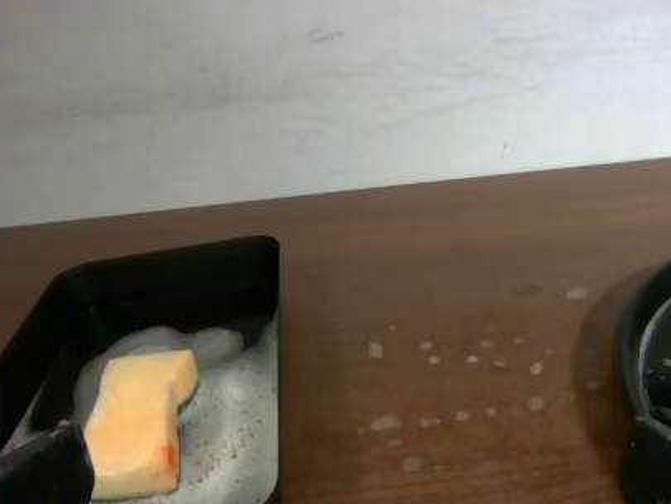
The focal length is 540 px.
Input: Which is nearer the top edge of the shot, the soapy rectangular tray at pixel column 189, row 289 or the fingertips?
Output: The soapy rectangular tray at pixel column 189, row 289 is nearer the top of the shot than the fingertips.
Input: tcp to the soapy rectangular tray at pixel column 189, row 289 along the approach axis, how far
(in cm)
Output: The soapy rectangular tray at pixel column 189, row 289 lies ahead of the gripper tips, along the gripper axis, by 32.1 centimetres.
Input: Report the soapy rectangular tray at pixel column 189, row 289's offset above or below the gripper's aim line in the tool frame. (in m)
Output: The gripper's vertical error to the soapy rectangular tray at pixel column 189, row 289, expressed in its own frame, is 0.148 metres down.
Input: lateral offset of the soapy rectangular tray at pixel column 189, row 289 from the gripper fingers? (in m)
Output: Laterally, the soapy rectangular tray at pixel column 189, row 289 lies away from the gripper tips by 0.142 metres left.
